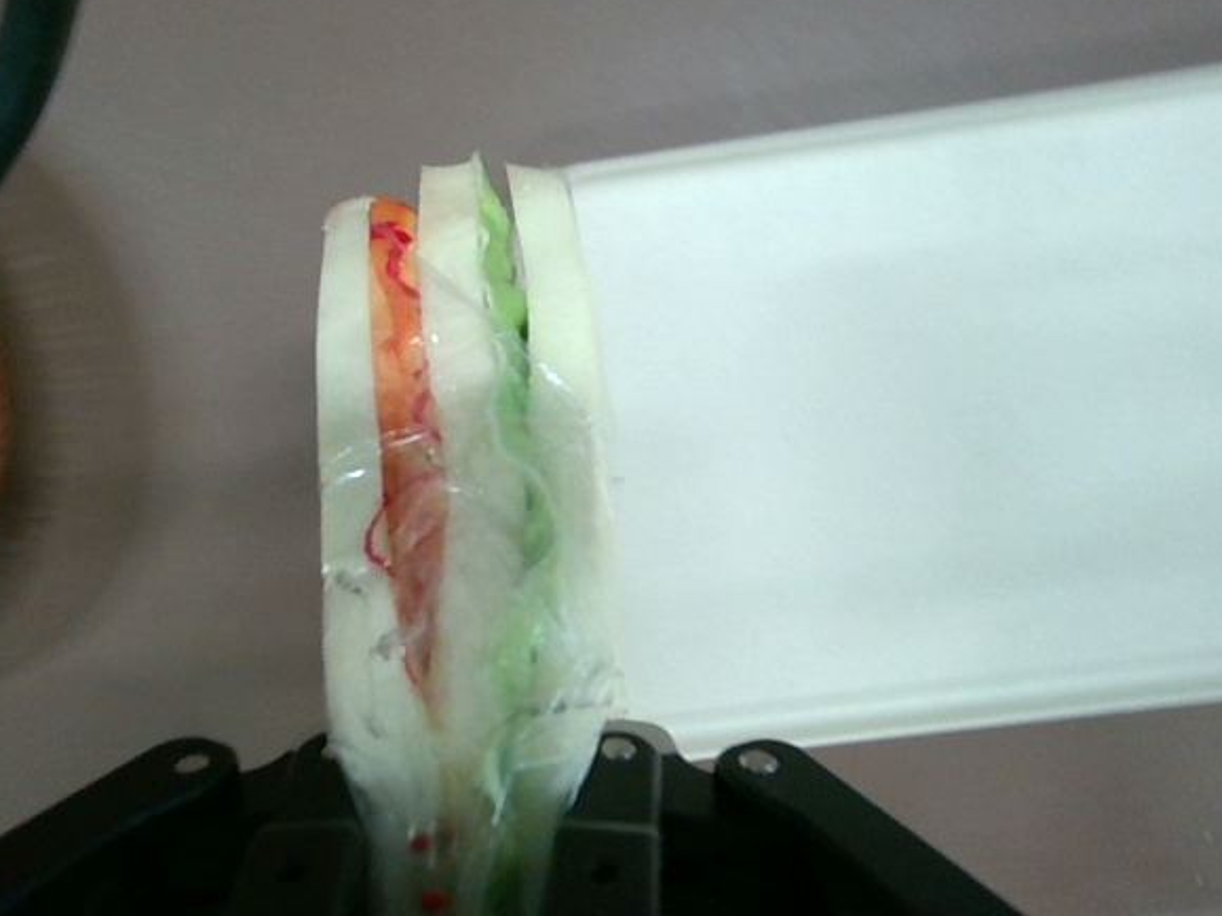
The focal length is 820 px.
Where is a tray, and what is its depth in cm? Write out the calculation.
Location: (938, 410)
Opposite edges: (900, 116), (966, 726)
Size in the image = sqrt((966 - 900)^2 + (726 - 116)^2) = 614 px
Actual size: about 27.3 cm
Distance = focal length * actual size / size in the image = 820 * 27.3 / 614 = 36.5 cm
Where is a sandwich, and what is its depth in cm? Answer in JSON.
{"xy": [463, 516], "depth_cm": 12.4}
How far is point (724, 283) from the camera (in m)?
0.342
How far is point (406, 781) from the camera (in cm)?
10.9
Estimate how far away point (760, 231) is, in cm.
33.7
